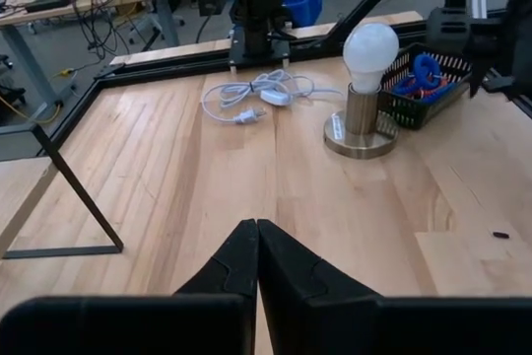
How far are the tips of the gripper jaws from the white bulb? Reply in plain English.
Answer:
roughly 33.1cm
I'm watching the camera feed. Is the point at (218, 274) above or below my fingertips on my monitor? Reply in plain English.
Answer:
The point at (218, 274) appears below the fingertips in the image.
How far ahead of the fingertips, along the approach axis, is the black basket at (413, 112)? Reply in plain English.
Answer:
The black basket: 33.3cm.
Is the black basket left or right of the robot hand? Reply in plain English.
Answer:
Pretty sure it's right.
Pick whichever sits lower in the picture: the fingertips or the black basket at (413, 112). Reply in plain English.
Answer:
In the picture, the fingertips appear lower than the black basket at (413, 112).
